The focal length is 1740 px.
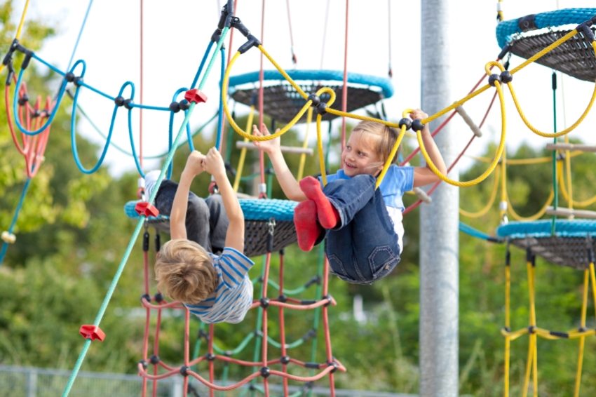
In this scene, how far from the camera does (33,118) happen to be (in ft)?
27.0

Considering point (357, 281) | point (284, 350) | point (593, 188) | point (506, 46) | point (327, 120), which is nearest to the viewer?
point (357, 281)

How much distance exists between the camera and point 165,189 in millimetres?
5906

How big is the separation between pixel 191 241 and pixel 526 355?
9980 millimetres

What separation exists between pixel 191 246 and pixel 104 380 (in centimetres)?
880

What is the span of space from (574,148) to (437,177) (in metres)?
1.89

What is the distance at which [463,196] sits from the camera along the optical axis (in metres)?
24.9

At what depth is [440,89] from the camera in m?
7.14

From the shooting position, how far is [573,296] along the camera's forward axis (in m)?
16.7

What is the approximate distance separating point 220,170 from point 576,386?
3489 mm

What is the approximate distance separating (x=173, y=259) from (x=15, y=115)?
2.44 meters

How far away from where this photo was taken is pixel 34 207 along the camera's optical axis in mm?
14727

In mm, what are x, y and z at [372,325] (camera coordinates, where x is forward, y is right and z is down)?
(18109, 778, 1325)

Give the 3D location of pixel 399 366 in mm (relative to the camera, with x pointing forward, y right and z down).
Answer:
(15070, 878, 1455)

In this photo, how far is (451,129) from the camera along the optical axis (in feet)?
24.2

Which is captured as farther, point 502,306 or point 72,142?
point 502,306

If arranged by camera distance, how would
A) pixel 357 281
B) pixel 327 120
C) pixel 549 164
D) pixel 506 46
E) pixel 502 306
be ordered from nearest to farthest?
pixel 357 281 < pixel 506 46 < pixel 327 120 < pixel 502 306 < pixel 549 164

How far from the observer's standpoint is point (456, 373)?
731 centimetres

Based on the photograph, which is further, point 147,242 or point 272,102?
point 272,102

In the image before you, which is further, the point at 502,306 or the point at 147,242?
the point at 502,306

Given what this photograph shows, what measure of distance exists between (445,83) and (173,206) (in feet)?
5.92

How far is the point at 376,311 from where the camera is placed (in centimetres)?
2012

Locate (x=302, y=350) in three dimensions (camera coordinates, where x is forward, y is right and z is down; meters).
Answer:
(17.28, 0.05, 1.51)
